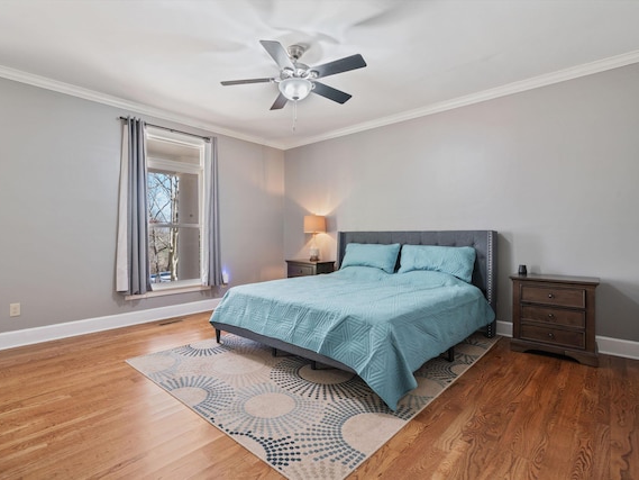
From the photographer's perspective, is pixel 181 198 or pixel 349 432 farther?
pixel 181 198

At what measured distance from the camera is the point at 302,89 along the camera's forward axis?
2838mm

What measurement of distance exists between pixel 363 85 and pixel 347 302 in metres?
2.36

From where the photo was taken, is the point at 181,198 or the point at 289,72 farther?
the point at 181,198

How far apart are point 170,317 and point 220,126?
110 inches

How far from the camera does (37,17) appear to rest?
242 centimetres

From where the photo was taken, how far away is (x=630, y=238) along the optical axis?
3.10m

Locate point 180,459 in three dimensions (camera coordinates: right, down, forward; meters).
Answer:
(-0.69, 1.07, 1.64)

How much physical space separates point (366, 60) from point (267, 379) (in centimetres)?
287

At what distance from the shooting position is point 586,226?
3.30m

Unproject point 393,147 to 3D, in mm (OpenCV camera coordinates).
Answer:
(989, -1241, 4609)

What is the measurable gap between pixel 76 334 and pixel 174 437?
2.61 metres

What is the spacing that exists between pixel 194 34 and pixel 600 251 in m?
4.01

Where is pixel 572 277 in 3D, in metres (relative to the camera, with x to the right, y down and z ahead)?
(2.36, 0.35, 3.27)

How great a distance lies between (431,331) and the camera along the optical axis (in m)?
2.58

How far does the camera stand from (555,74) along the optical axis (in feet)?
11.2

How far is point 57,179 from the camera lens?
11.5 feet

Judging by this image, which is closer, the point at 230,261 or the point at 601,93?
the point at 601,93

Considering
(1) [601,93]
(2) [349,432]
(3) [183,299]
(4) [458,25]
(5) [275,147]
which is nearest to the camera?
(2) [349,432]

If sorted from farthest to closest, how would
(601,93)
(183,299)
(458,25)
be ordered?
(183,299) → (601,93) → (458,25)

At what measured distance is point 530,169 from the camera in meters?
3.59

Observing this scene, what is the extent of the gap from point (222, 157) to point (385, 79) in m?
2.69

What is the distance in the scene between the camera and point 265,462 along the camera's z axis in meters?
1.62
